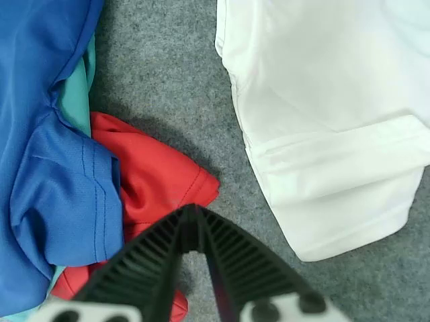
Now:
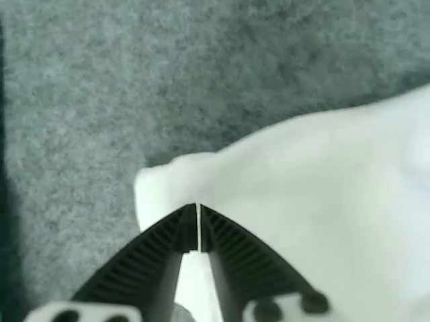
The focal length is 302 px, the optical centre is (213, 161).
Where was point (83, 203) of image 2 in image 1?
[160, 11]
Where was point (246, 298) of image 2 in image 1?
on the gripper
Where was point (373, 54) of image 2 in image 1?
out of view
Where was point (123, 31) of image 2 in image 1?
out of view
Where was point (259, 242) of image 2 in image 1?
on the gripper
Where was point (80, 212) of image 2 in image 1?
[157, 17]
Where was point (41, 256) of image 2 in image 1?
[124, 46]
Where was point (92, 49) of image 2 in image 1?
out of view
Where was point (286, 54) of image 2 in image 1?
out of view
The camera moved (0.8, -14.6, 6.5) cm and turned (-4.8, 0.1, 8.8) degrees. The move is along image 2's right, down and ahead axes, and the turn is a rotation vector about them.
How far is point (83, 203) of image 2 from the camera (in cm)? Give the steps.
Same point in image 1: (160, 11)
Lens distortion: small
With the camera's turn undone = (160, 11) rotated by (4.8, -0.1, -8.8) degrees = (132, -11)
Parallax in y = -11 - 203 = -214 px
Pixels from centre = -11 - 161 = -172 px
Depth = (focal length * move down - pixels from centre * move ahead) / parallax = (302 * (-14.6) - (-172) * 6.5) / (-214) = (-4409.2 - (-1118)) / (-214) = -3291.2 / (-214) = 15.4 cm
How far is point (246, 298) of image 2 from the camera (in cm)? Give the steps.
Same point in image 1: it moves with the camera, so can't triangulate
Depth by eye ≈ 8.0 cm
